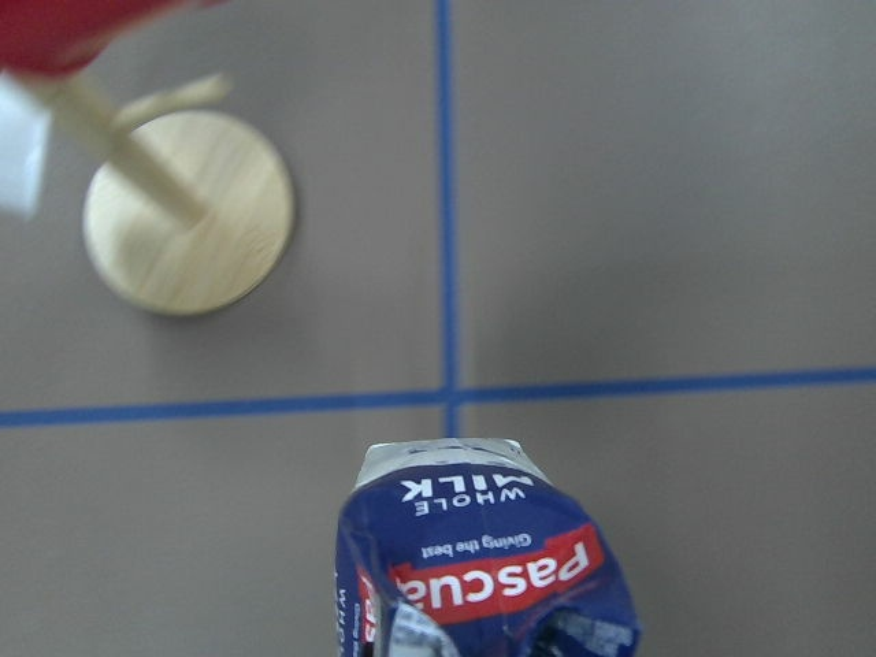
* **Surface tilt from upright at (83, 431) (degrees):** 90°
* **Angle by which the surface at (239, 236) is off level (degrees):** 4°
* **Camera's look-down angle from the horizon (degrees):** 84°
